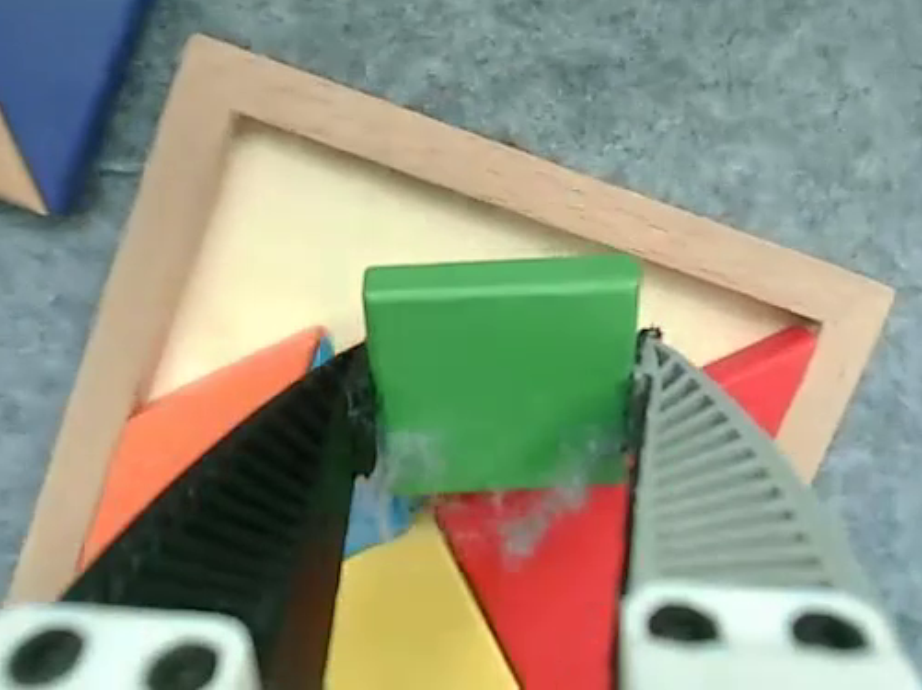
Looking at the picture, what's the actual width of the green square @ (495, 322)? In centimeters, please. A rough figure will do.

~4 centimetres

how far is it the yellow triangle @ (402, 617) to the red triangle @ (558, 589)
In centimeters, please. A rough figure will do.

~3 centimetres

What's farther from the viewpoint: the green square @ (495, 322) or the red triangle @ (558, 589)?

The red triangle

Using depth, how far is the green square @ (495, 322) from the square wooden tray @ (549, 186)? In centimeters, please. A rough figure will do.

~3 centimetres

what depth is the square wooden tray @ (549, 186) at
In centimeters, please. A rough figure will do.

~13 centimetres

